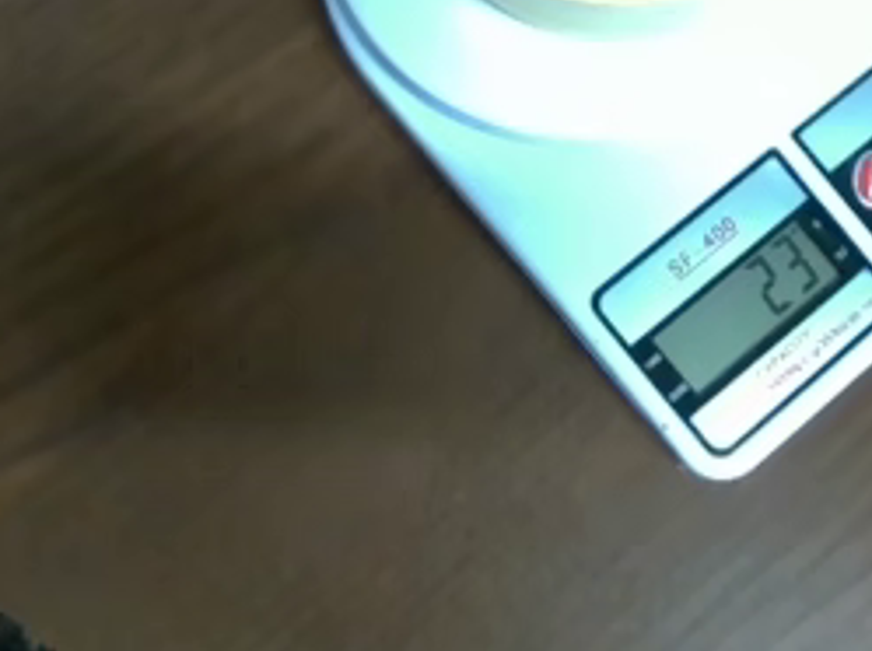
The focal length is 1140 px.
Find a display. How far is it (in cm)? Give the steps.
Pixel: (782, 278)
Edges: (676, 365), (817, 250)
Size in pixels = sqrt((817 - 676)**2 + (365 - 250)**2) = 182 px
Actual size ~ 5.0 cm
Depth = focal length * actual size / size in pixels = 1140 * 5.0 / 182 = 31.3 cm
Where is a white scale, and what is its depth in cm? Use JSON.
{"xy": [751, 176], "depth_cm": 30.9}
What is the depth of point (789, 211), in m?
0.309
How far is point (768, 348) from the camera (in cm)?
30.3
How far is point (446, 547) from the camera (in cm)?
30.2
